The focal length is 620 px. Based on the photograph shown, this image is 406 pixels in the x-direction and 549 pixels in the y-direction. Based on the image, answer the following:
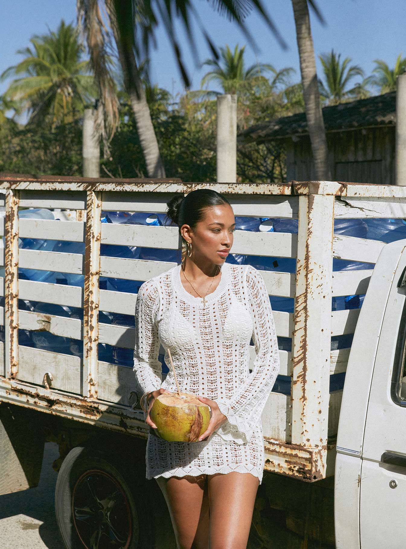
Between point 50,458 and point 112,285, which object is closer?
point 112,285

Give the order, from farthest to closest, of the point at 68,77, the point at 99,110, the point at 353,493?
the point at 68,77, the point at 99,110, the point at 353,493

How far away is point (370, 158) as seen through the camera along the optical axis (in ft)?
43.9

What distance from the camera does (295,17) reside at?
9.87m

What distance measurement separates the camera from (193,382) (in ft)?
7.77

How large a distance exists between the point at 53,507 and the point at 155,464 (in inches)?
107

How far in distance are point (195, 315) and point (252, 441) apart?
0.52m

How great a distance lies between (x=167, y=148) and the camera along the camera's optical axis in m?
18.8

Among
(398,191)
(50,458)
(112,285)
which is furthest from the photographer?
(50,458)

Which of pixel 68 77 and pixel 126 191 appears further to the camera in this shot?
pixel 68 77

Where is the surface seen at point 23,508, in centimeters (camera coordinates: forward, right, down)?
(475, -137, 178)

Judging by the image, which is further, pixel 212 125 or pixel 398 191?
pixel 212 125

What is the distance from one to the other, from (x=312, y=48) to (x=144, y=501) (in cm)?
872

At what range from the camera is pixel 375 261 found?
2.73 metres

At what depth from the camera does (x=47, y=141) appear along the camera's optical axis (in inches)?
908

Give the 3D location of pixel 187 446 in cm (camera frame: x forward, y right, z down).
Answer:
(235, -6, 65)

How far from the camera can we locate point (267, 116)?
22.3m

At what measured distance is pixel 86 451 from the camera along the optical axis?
3.35m

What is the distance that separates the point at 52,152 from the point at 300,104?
30.7 ft

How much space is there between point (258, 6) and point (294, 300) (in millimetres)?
10728

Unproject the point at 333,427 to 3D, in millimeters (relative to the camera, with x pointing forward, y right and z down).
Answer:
(2533, 529, 625)

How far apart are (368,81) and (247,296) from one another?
40.7 meters

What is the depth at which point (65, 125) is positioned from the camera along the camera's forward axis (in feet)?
76.0
